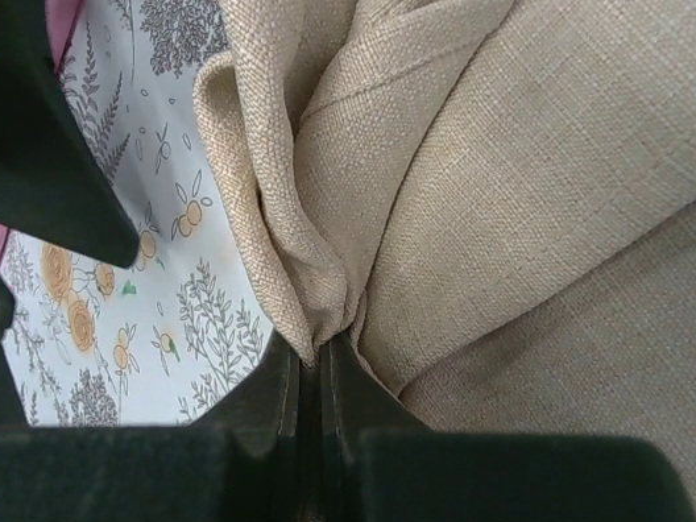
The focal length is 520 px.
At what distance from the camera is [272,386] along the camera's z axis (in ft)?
0.31

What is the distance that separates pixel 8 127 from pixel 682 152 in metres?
0.20

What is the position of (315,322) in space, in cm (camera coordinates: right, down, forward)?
(-0.8, 1.5, 12.4)

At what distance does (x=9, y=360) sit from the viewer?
0.34m

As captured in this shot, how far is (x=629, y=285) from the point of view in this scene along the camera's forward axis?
0.11 meters

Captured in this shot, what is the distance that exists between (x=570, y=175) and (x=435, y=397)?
0.200 ft

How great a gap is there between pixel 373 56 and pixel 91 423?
246mm

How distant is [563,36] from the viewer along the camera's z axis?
0.11m

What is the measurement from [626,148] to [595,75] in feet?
0.05

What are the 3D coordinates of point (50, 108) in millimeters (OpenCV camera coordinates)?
(-106, -54, 178)

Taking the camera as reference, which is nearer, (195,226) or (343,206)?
(343,206)

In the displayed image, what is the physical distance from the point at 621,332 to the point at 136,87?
0.667ft

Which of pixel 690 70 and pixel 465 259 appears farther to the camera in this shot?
pixel 465 259

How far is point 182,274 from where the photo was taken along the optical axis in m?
0.20

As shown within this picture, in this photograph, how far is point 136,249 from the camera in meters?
0.19

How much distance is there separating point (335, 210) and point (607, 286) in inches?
2.38

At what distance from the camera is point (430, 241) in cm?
12.7

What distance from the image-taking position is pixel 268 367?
0.11 m

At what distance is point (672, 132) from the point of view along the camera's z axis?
98mm

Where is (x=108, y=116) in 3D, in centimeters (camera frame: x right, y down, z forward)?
(-11.1, -6.7, 23.4)

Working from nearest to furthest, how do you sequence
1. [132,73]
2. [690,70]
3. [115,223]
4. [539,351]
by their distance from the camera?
[690,70], [539,351], [115,223], [132,73]

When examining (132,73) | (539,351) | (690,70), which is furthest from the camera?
(132,73)
